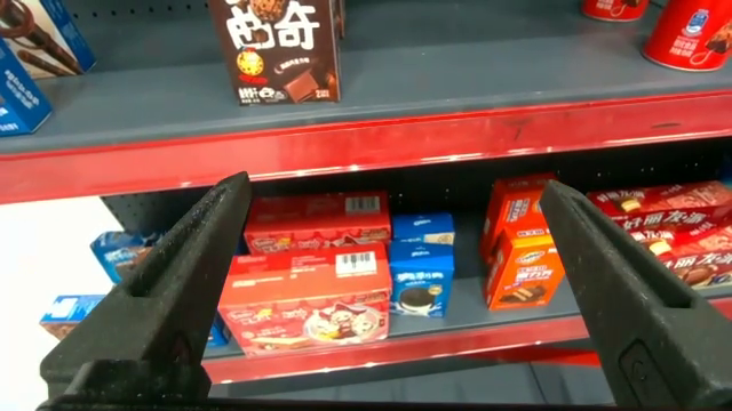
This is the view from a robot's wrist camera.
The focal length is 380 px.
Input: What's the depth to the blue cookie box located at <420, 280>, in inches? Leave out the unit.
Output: 22.6
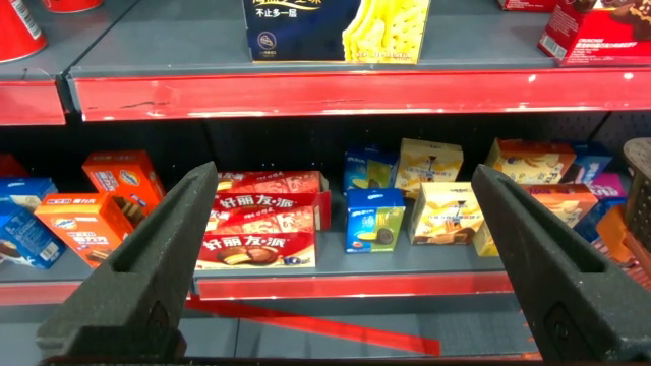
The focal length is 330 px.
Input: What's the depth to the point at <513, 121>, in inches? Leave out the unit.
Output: 27.9
